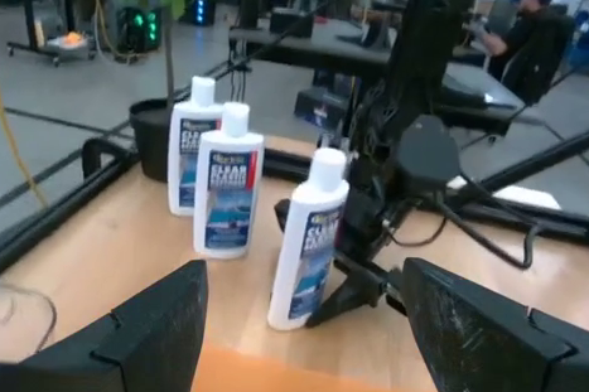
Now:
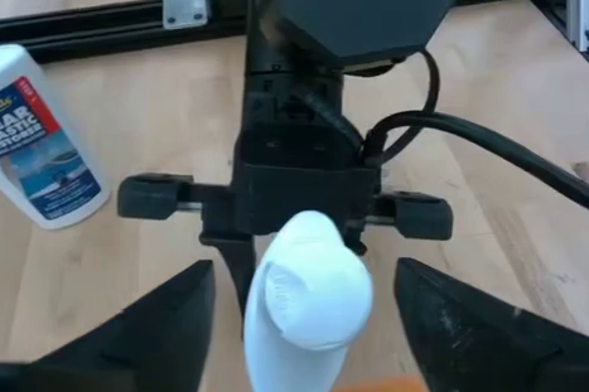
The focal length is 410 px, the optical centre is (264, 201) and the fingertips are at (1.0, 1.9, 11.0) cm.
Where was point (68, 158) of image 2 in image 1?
[245, 210]
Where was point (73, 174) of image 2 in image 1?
[240, 223]
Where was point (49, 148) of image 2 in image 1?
[240, 198]
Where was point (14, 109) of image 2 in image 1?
[241, 165]
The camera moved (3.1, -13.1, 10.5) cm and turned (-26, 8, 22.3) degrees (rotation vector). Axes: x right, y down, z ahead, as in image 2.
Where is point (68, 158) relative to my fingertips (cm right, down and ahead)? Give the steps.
Match in image 1: (245, 210)
Lens distortion: small
Corrected for the turn = (245, 210) rotated by (26, -8, -22.3) degrees = (149, 35)
Shift in y = 35 - 158 = -123 px
Pixels from centre = 35 - 201 = -166 px
Depth = (focal length · move down - pixels from centre · move ahead) / shift = (410 · (-13.1) - (-166) · 10.5) / (-123) = (-5371 - (-1743)) / (-123) = -3628 / (-123) = 29.5 cm
Right of the camera = (x - centre x) · depth / focal length = (68 - 264) · 29.5 / 410 = -14.1 cm
Down from the camera = (y - centre y) · depth / focal length = (158 - 201) · 29.5 / 410 = -3.1 cm
Offset = (right, down, depth) - fingertips = (-14.1, -3.1, 29.5) - (1.0, 1.9, 11.0) = (-15.1, -5.0, 18.5) cm
Between the fingers? no
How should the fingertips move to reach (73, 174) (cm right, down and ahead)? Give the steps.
Match in image 1: (240, 223)
Lens distortion: small
Corrected for the turn = (240, 223) rotated by (26, -8, -22.3) degrees = (151, 52)
Shift in y = 52 - 174 = -122 px
Pixels from centre = 52 - 201 = -149 px
Depth = (focal length · move down - pixels from centre · move ahead) / shift = (410 · (-13.1) - (-149) · 10.5) / (-122) = (-5371 - (-1564.5)) / (-122) = -3806.5 / (-122) = 31.2 cm
Right of the camera = (x - centre x) · depth / focal length = (73 - 264) · 31.2 / 410 = -14.5 cm
Down from the camera = (y - centre y) · depth / focal length = (174 - 201) · 31.2 / 410 = -2.1 cm
Offset = (right, down, depth) - fingertips = (-14.5, -2.1, 31.2) - (1.0, 1.9, 11.0) = (-15.5, -4.0, 20.2) cm
Between the fingers? no
